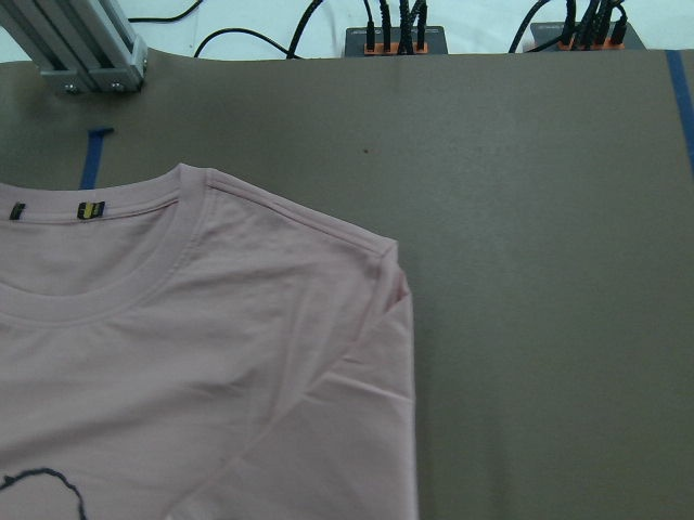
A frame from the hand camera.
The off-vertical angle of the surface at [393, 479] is 89°.
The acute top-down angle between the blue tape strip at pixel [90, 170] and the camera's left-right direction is 89°.
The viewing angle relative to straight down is 20°.
